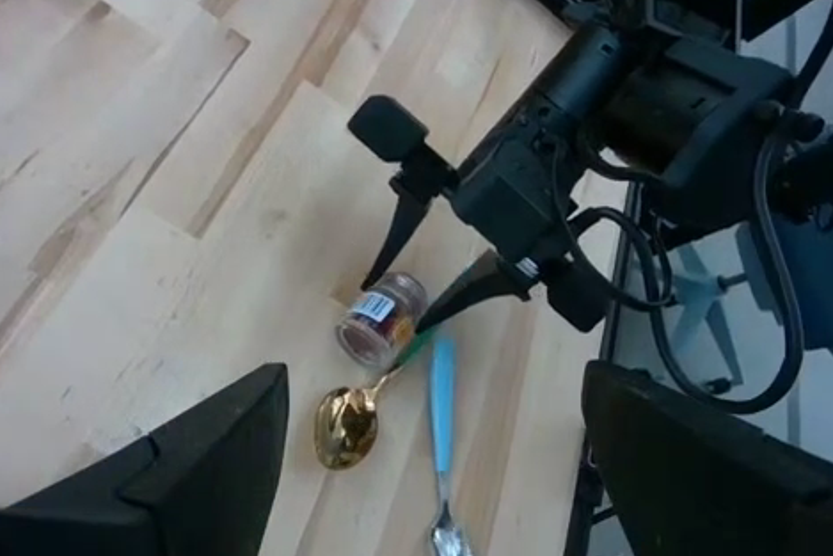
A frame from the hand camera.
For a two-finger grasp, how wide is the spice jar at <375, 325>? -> 0.041 metres
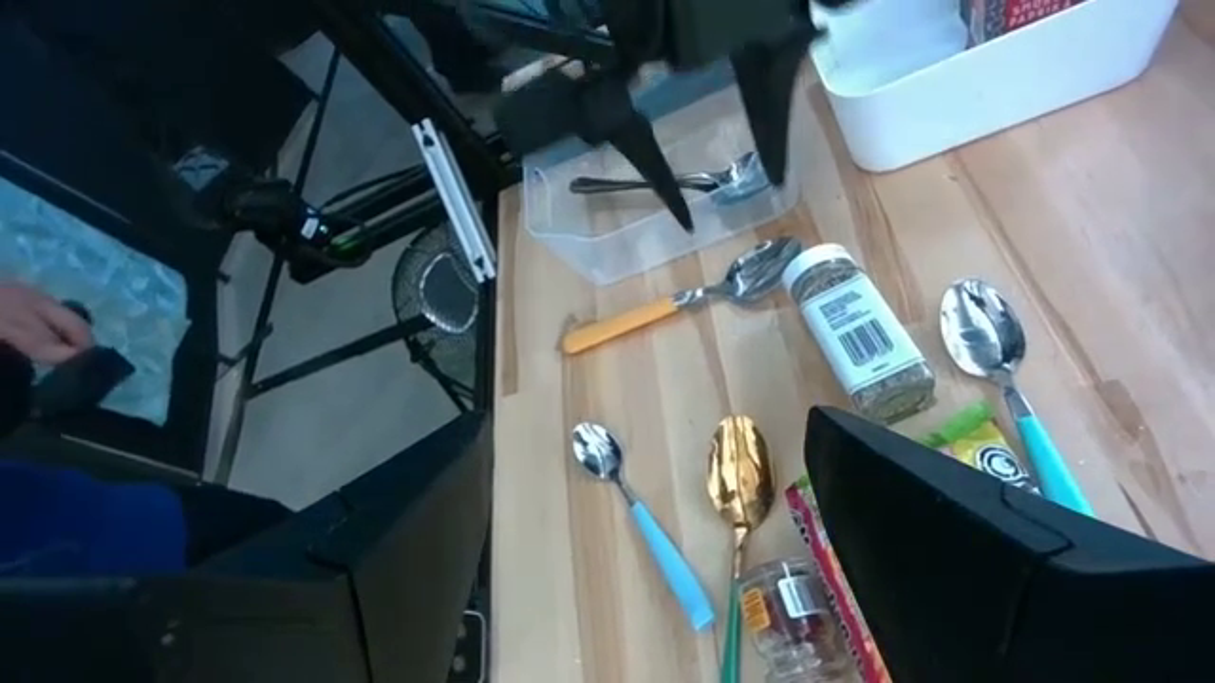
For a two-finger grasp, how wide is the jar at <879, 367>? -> 0.042 metres
